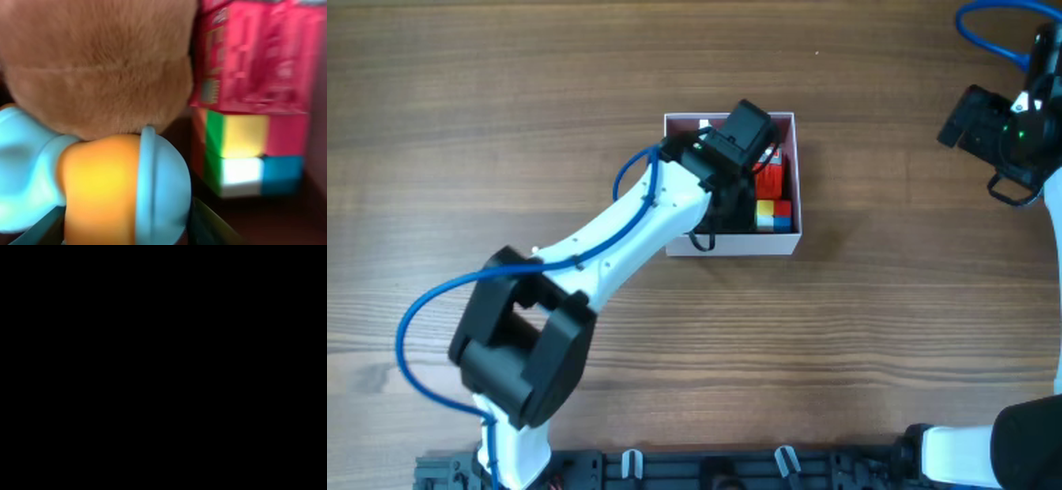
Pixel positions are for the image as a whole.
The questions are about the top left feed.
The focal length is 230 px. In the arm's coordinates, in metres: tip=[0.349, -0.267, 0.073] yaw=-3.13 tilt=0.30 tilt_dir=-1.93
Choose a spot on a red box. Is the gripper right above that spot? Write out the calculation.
Red box: at (256, 56)
Going straight down, the gripper lands at: (131, 206)
Offset right in the image ≈ 0.056 m
Offset up in the image ≈ 0.064 m
Image right, in the arm's axes = (cos(yaw), sin(yaw)) = (cos(-3.13), sin(-3.13)) = (-1.000, -0.012)
Image up, in the arm's axes = (-sin(yaw), cos(yaw)) = (0.012, -1.000)
Move = offset right × image right + offset up × image up = 0.056 × (-1.000, -0.012) + 0.064 × (0.012, -1.000) = (-0.055, -0.065) m
Target = tip + move = (0.349, -0.267) + (-0.055, -0.065) = (0.294, -0.332) m
Distance to move = √((-0.055)² + (-0.065)²) = 0.085 m
Lined up (within 0.02 m)? 0.085 ≥ 0.02, so no
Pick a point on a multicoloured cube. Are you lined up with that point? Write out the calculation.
Multicoloured cube: at (253, 154)
Going straight down, the gripper lands at: (131, 206)
Offset right in the image ≈ 0.069 m
Offset up in the image ≈ 0.014 m
Image right, in the arm's axes = (cos(yaw), sin(yaw)) = (cos(-3.13), sin(-3.13)) = (-1.000, -0.012)
Image up, in the arm's axes = (-sin(yaw), cos(yaw)) = (0.012, -1.000)
Move = offset right × image right + offset up × image up = 0.069 × (-1.000, -0.012) + 0.014 × (0.012, -1.000) = (-0.069, -0.015) m
Target = tip + move = (0.349, -0.267) + (-0.069, -0.015) = (0.280, -0.282) m
Distance to move = √((-0.069)² + (-0.015)²) = 0.071 m
Lined up (within 0.02 m)? 0.071 ≥ 0.02, so no
